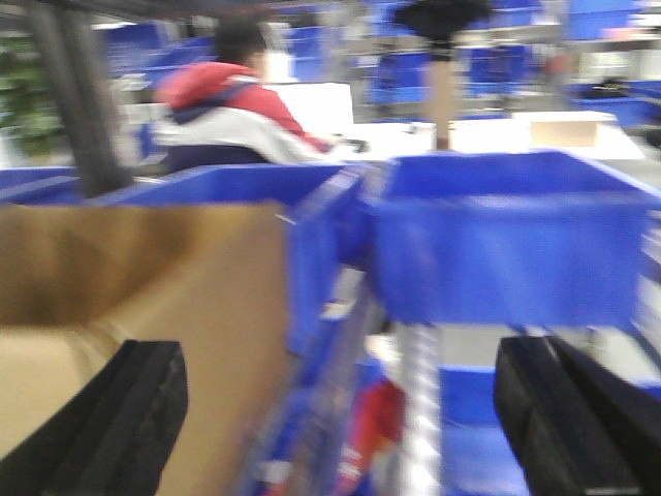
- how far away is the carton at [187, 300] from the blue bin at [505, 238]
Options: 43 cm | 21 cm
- 43 cm
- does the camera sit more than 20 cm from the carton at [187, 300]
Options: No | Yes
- Yes
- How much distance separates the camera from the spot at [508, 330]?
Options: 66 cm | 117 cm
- 66 cm
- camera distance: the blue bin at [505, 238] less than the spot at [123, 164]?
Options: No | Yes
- Yes
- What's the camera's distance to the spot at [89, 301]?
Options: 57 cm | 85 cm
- 57 cm
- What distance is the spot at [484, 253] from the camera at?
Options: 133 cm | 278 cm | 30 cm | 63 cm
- 63 cm
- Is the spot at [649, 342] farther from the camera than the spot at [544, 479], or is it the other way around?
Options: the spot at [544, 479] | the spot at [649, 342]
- the spot at [649, 342]
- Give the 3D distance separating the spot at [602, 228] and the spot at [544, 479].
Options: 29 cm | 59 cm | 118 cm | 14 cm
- 59 cm
